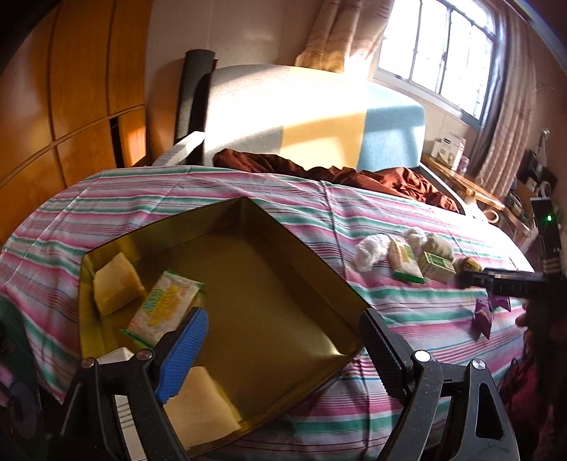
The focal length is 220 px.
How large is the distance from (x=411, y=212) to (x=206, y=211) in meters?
0.477

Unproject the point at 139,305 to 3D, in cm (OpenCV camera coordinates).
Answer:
(-17.8, 8.9, 21.7)

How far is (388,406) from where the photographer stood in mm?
151

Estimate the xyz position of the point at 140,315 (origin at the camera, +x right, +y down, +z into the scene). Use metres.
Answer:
(-0.154, 0.088, 0.187)

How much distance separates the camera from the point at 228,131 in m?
0.934

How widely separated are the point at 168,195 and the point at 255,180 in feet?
0.650

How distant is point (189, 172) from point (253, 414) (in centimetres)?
52.6

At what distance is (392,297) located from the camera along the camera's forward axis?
0.271 metres

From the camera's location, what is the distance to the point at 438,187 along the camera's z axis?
847 millimetres

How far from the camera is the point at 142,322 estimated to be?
18.0 centimetres

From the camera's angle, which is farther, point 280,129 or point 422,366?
point 280,129

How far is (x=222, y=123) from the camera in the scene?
2.999 ft

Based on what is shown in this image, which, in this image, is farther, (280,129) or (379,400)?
(280,129)

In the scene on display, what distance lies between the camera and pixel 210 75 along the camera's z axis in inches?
32.77

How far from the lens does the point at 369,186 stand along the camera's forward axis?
0.556m

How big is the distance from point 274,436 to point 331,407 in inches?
2.38

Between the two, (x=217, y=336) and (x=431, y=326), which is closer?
(x=217, y=336)

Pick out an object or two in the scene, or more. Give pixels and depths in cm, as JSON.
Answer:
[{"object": "green-and-yellow packet", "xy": [165, 306], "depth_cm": 20.4}, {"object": "gold tin box", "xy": [269, 270], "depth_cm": 29.1}, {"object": "yellow sponge", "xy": [117, 282], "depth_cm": 20.5}]
